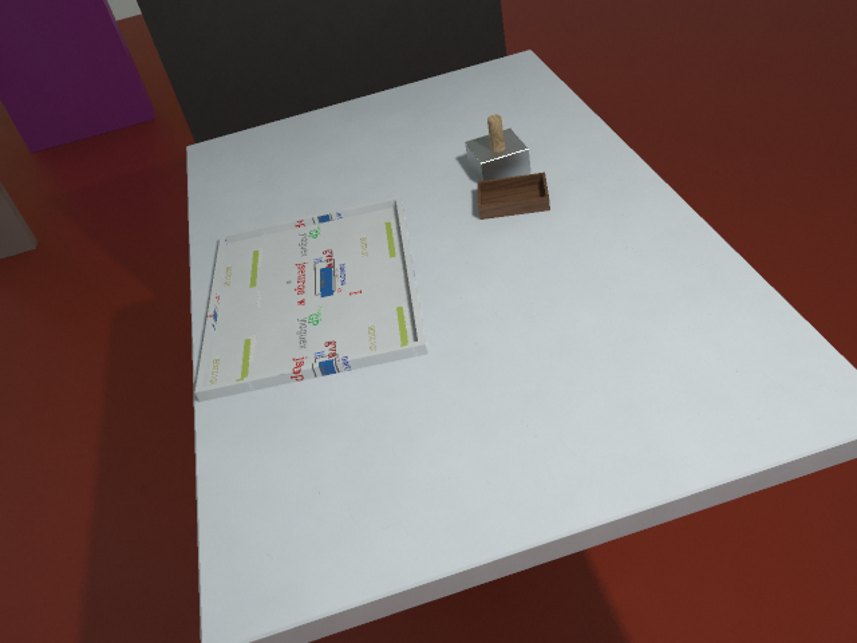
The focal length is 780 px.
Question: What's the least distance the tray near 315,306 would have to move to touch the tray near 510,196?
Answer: 8.9 centimeters

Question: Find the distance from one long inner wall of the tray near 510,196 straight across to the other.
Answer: 5.0 centimeters

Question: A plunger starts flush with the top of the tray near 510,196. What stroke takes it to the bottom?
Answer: 1.4 centimeters

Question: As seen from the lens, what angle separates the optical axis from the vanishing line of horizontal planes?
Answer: 40 degrees

